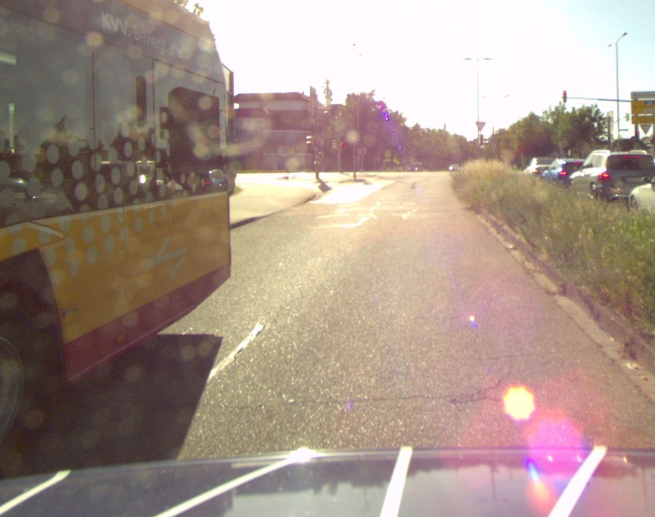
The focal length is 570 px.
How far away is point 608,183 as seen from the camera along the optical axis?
14438 mm

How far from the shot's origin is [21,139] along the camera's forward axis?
15.3 ft

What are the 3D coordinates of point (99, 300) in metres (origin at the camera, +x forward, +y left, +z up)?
(4.04, 1.42, -0.23)

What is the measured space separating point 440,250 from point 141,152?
662 centimetres

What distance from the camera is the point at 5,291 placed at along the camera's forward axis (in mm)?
3229

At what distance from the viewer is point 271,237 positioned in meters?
13.3

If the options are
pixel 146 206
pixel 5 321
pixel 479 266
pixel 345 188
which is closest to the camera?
pixel 5 321

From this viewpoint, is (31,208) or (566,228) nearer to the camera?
(31,208)

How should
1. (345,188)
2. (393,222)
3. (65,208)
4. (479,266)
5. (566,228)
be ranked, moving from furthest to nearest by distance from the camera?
1. (345,188)
2. (393,222)
3. (479,266)
4. (566,228)
5. (65,208)

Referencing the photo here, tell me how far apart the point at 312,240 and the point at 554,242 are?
6.02 metres

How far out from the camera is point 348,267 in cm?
911

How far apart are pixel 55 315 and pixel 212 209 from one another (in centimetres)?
243

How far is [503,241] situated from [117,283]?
25.4ft

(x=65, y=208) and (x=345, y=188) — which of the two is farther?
(x=345, y=188)

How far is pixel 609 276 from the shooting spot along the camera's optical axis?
15.5 feet

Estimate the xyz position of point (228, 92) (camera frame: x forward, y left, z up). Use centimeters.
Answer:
(2461, 411, 721)

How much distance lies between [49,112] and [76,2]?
3.70 ft

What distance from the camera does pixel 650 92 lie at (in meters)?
35.3

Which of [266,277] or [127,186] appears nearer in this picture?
[127,186]

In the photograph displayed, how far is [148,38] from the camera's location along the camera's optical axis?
4598 mm

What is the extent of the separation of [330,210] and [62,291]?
51.3 feet

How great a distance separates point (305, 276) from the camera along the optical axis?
8.67 metres

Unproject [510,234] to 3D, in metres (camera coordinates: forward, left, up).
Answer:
(10.39, -3.46, 0.45)
